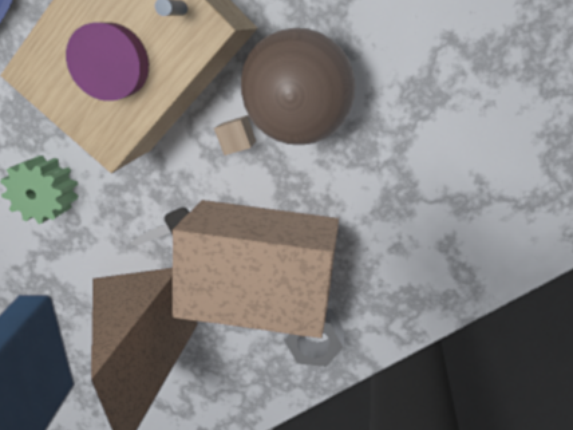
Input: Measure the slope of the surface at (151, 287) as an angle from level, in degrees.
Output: 90
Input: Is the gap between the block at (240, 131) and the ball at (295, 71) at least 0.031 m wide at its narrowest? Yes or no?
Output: No
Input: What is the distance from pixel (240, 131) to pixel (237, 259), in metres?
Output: 0.081
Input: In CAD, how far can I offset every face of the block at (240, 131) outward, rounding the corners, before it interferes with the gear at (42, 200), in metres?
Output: 0.117
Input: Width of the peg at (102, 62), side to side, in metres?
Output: 0.040
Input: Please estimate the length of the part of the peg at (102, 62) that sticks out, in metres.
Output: 0.013
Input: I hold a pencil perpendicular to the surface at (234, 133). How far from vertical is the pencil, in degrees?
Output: 0
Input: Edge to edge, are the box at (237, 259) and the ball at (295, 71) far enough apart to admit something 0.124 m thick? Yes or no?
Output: No
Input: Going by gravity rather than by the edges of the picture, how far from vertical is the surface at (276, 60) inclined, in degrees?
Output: 55
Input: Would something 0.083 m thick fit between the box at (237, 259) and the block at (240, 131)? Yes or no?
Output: No
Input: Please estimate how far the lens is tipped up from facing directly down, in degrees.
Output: 23
